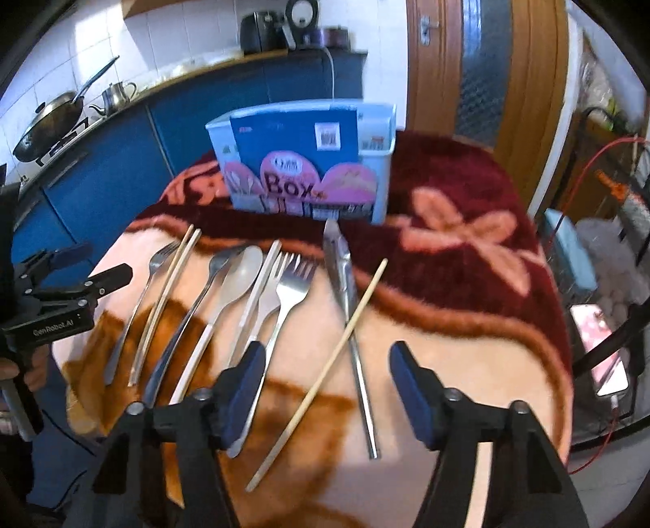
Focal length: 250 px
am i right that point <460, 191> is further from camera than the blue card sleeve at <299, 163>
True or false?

True.

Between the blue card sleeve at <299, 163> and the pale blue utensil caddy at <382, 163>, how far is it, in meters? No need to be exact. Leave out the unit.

0.07

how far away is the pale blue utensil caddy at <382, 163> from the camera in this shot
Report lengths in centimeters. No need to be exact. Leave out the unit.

20

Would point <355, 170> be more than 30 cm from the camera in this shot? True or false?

False.

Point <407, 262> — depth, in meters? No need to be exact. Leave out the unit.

0.21

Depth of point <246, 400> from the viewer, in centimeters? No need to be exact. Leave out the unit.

9

